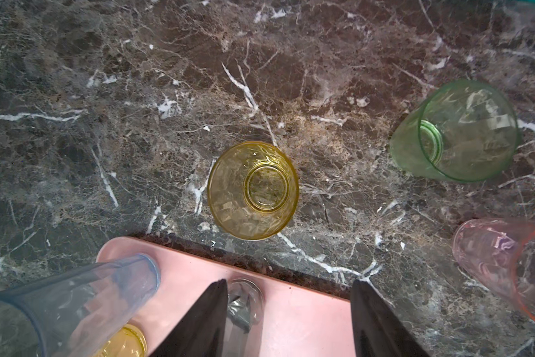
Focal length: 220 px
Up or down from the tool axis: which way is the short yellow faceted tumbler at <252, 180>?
Go down.

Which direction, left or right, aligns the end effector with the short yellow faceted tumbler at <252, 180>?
Left, judging by the image.

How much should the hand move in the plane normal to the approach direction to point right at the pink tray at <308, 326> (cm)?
It's 2.8 centimetres right and 19.7 centimetres down.

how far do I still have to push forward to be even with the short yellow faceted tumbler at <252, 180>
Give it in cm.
Still 18.9 centimetres.

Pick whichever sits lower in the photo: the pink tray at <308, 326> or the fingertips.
In the photo, the pink tray at <308, 326> appears lower than the fingertips.

